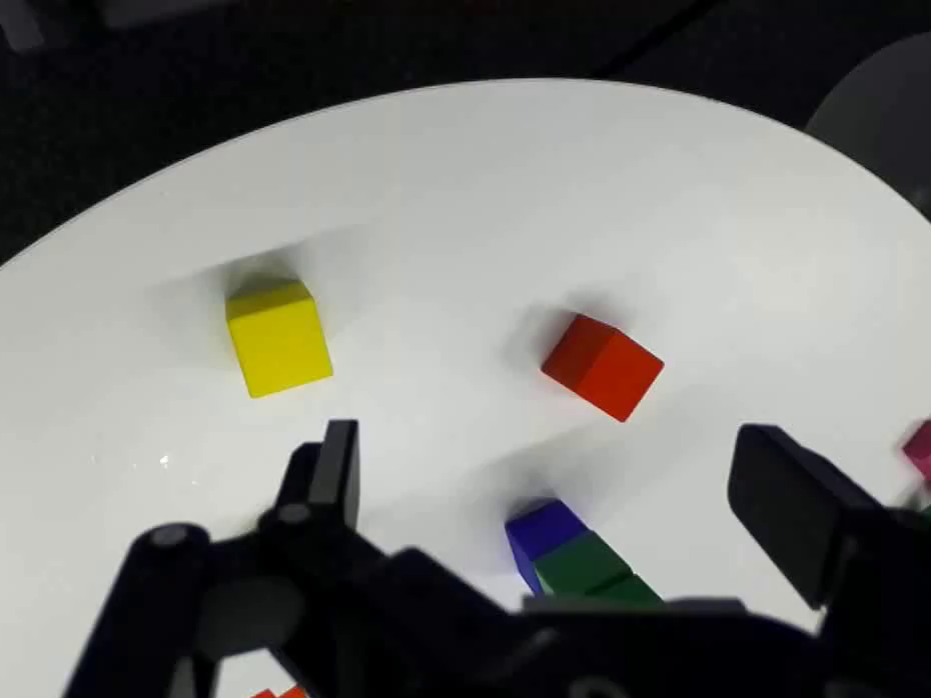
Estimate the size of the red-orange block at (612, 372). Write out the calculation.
Real size ≈ 6.4 cm
Endpoints: (561, 338), (644, 393)
Size in pixels = sqrt((644 - 561)^2 + (393 - 338)^2) = 100 px
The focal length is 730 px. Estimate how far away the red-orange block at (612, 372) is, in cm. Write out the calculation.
Distance = focal length * real size / size in pixels = 730 * 6.4 / 100 = 46.7 cm
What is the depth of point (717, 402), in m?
0.56
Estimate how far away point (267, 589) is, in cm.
11.3
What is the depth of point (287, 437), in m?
0.47
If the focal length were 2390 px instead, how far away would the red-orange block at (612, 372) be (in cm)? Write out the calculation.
Distance = focal length * real size / size in pixels = 2390 * 6.4 / 100 = 153.0 cm
